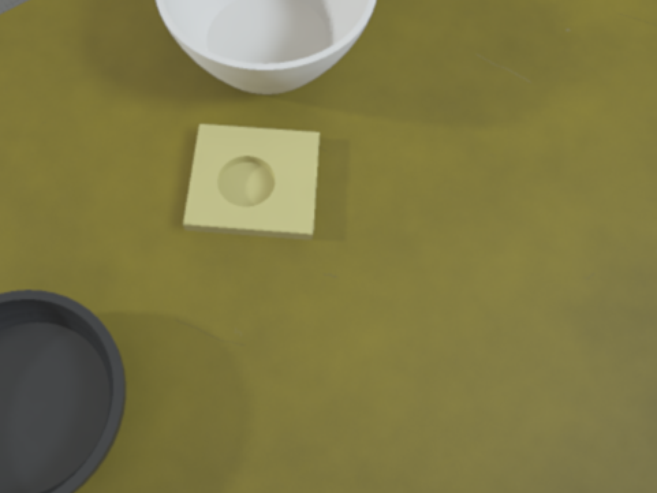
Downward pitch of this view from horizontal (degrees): 67
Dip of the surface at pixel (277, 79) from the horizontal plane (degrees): 70
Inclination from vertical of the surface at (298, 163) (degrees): 90
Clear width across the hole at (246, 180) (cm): 3
